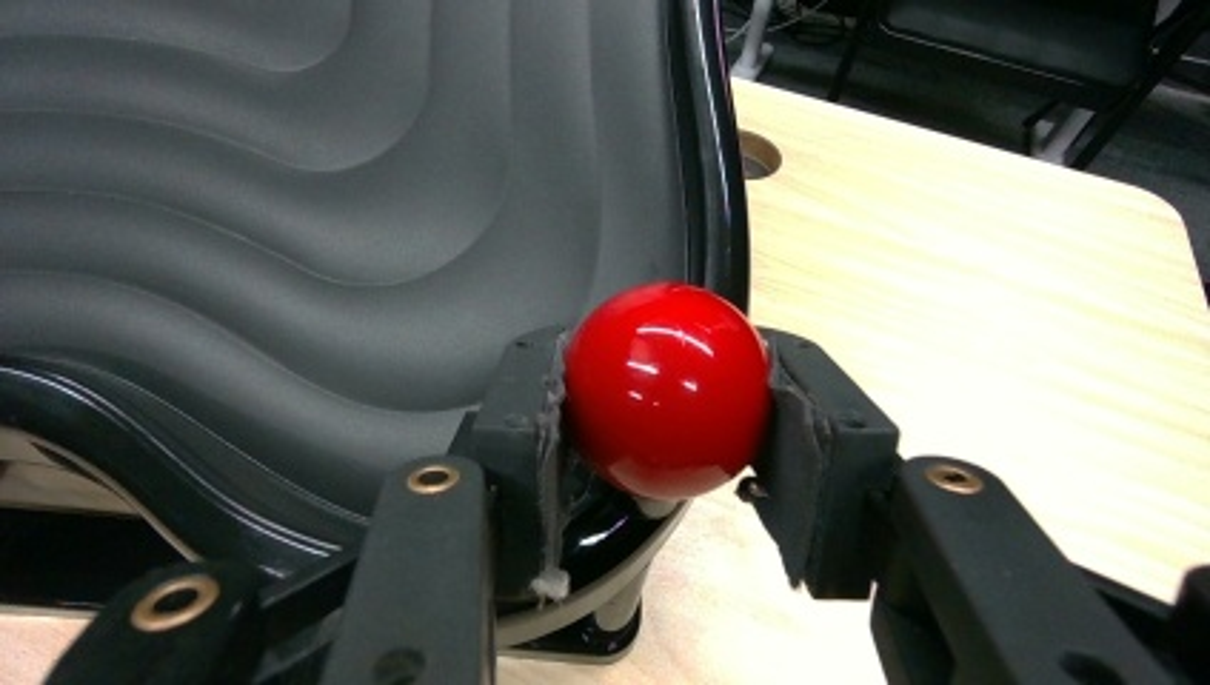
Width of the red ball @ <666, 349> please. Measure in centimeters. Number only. 2.9
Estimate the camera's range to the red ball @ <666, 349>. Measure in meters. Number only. 0.089
